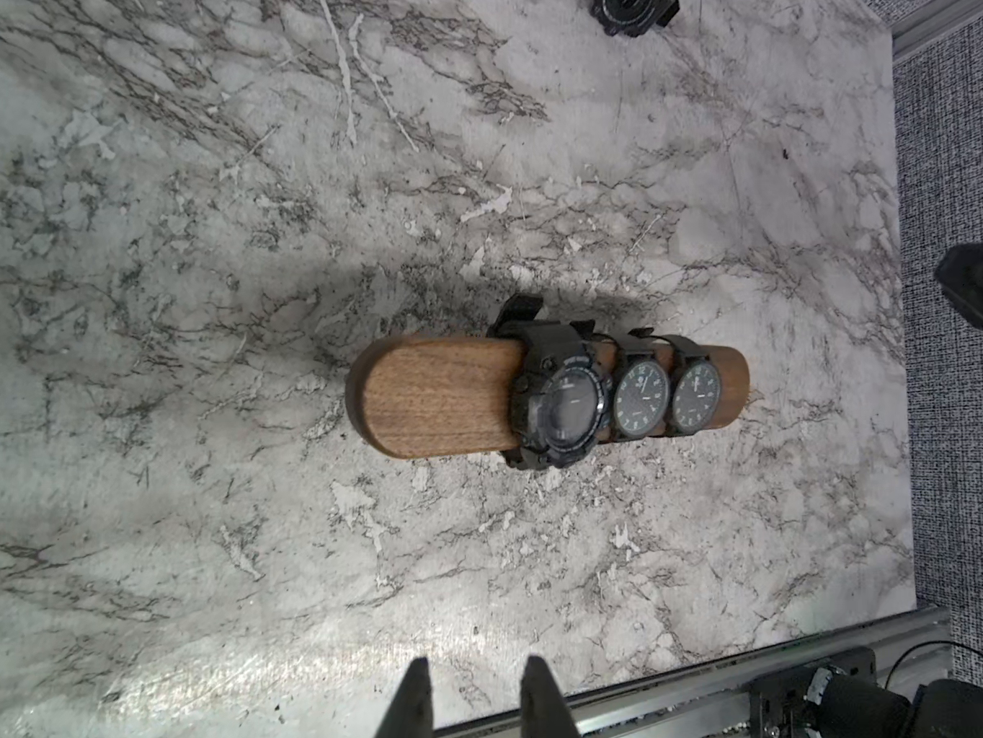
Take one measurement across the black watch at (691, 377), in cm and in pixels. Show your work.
Real span ~ 5.1 cm
Edge pixels: (687, 338), (698, 431)
Span in the image = sqrt((698 - 687)**2 + (431 - 338)**2) = 94 px
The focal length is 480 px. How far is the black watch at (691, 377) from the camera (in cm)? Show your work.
Depth = focal length * real span / span in the image = 480 * 5.1 / 94 = 26.0 cm
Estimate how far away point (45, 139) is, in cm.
21.2
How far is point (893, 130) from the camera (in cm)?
60.4
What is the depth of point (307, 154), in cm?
26.4
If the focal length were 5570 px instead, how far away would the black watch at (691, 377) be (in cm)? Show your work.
Depth = focal length * real span / span in the image = 5570 * 5.1 / 94 = 302.2 cm
